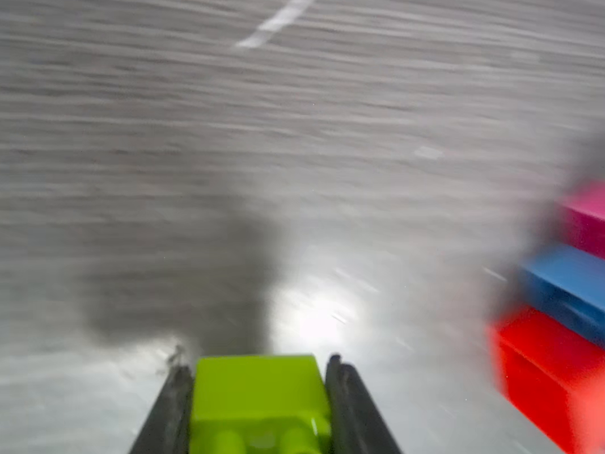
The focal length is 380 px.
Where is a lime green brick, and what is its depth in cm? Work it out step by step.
Position in the image: (258, 427)
Edges: (190, 441), (330, 441)
Span in the image = 330 − 190 = 140 px
True span ≈ 2.8 cm
Distance = focal length × true span ÷ span in the image = 380 × 2.8 ÷ 140 = 7.6 cm
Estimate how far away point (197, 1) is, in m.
0.095
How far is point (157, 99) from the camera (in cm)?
9.7
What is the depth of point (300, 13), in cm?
10.2
